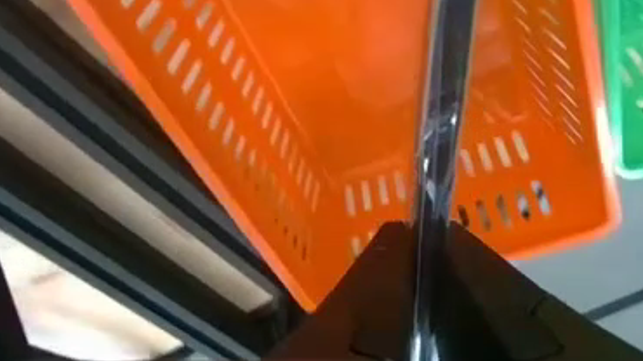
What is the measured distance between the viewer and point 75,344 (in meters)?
0.30

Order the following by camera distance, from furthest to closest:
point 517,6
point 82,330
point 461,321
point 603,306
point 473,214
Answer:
point 603,306 > point 82,330 > point 473,214 > point 517,6 > point 461,321

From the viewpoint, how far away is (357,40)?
198mm

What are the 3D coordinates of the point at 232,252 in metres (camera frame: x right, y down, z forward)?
(-0.038, 0.031, 0.250)

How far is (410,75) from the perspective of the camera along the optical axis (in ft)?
0.68

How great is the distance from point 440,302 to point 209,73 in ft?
0.37

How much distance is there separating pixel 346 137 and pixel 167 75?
3.50 inches

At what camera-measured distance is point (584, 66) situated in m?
0.14

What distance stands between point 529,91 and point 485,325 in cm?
15.3

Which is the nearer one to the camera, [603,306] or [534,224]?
[534,224]

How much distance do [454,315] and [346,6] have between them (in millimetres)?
135

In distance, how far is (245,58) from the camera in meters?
0.20

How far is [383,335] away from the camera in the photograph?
0.06 metres

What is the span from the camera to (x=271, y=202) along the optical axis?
0.641 feet

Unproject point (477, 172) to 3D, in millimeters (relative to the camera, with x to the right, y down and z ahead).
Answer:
(59, -3, 209)

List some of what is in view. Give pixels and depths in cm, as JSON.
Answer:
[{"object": "orange basket", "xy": [270, 39], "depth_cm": 19.7}, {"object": "slim silvery stick", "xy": [445, 75], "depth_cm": 7.9}]

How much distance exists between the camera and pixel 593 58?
0.14m

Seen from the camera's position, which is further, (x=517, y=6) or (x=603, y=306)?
(x=603, y=306)
